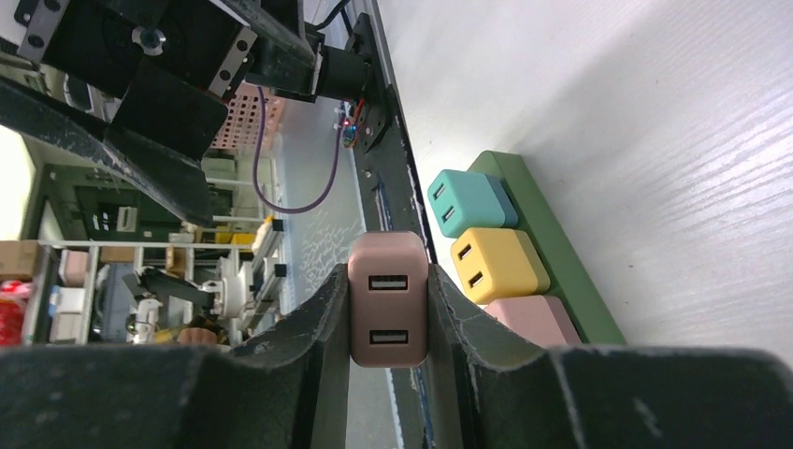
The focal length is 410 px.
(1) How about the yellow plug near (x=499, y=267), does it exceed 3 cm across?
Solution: yes
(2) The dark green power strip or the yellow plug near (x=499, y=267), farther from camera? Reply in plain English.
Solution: The dark green power strip sits farther back.
